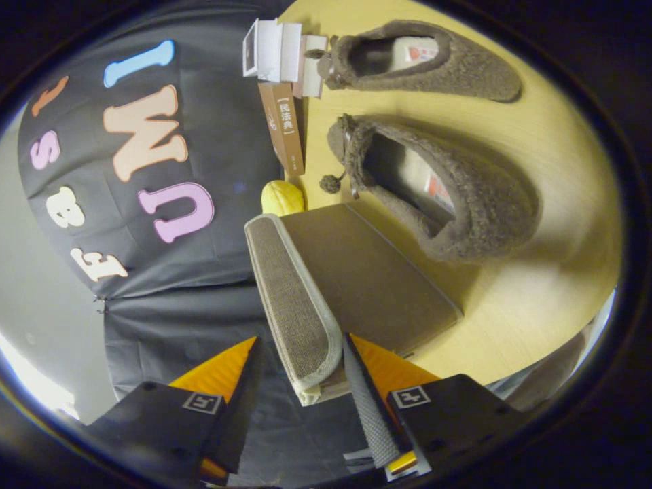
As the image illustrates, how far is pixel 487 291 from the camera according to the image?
0.531 ft

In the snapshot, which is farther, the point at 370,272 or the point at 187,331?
the point at 187,331

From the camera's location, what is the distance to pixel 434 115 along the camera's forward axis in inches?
6.27

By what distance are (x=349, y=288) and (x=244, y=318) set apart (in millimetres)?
1012

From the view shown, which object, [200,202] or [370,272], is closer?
[370,272]

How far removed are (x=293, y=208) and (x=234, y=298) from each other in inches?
31.37

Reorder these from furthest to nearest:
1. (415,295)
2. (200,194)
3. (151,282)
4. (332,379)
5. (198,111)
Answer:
(151,282), (200,194), (198,111), (415,295), (332,379)

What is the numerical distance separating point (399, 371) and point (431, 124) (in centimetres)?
23.0

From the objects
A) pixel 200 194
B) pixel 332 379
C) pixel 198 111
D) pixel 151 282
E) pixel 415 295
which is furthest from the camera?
pixel 151 282

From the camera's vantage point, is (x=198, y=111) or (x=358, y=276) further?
(x=198, y=111)

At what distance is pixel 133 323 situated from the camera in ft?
2.781

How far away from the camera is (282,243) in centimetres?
25.5

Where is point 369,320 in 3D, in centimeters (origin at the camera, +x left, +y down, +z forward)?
(-3.8, 7.4, 17.7)

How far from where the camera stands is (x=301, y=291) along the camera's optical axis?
18.8 cm

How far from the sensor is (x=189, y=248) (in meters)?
0.978

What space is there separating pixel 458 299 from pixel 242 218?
38.64 inches

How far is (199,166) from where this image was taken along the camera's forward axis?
2.470 feet

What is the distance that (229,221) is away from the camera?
3.211 feet

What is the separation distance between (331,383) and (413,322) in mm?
94

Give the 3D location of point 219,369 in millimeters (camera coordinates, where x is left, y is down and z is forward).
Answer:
(52, 72, 85)

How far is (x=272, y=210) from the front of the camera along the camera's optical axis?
23.42 inches

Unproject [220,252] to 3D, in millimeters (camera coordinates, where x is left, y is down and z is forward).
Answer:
(546, 47, 1065)

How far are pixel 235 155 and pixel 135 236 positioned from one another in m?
0.666
